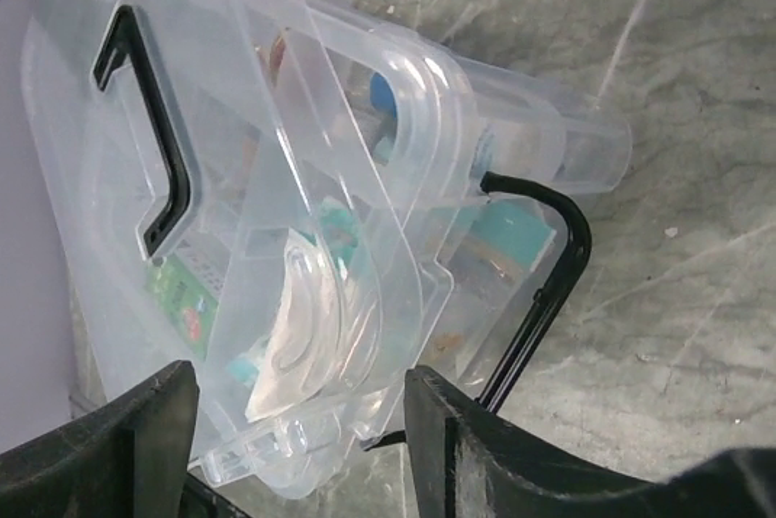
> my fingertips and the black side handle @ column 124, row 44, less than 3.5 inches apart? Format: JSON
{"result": false}
